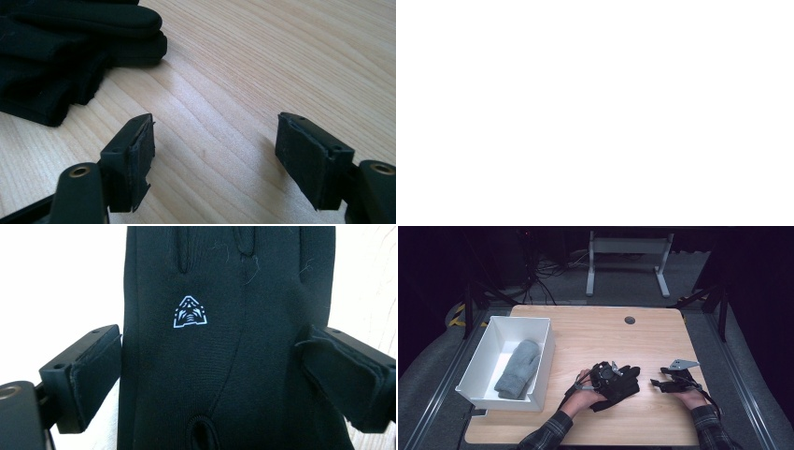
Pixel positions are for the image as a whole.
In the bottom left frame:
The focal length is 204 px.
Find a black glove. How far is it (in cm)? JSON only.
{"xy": [224, 347], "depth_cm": 9.2}
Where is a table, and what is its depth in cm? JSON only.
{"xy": [51, 282], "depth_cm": 11.8}
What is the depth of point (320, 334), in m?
0.08
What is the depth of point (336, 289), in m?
0.11
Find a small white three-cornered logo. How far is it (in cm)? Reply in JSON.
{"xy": [190, 312], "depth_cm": 9.7}
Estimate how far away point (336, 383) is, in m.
0.07
